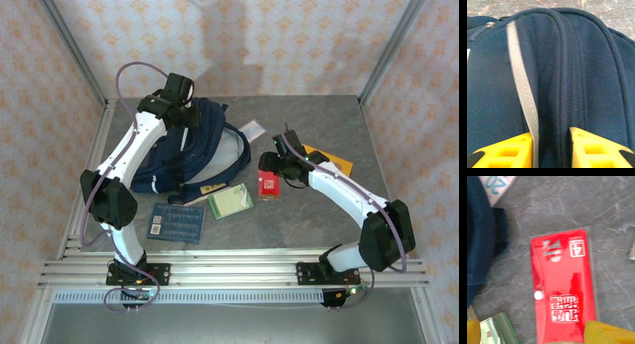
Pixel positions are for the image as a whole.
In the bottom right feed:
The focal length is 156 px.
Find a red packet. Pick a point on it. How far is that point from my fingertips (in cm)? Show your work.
Where the fingertips would meet: at (532, 327), depth: about 9.3 cm
Red packet: at (562, 294), depth: about 20.3 cm
Ahead = object depth - fingertip depth = 20.3 - 9.3 = 11.0 cm
Right of the fingertips: about 3.9 cm
Down from the fingertips: about -0.2 cm
Distance = sqrt(ahead^2 + right^2 + down^2) = sqrt(11.0^2 + 3.9^2 + (-0.2)^2) = 11.7 cm
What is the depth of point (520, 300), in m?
0.23
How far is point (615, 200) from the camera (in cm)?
19.7
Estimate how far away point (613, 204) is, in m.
0.20
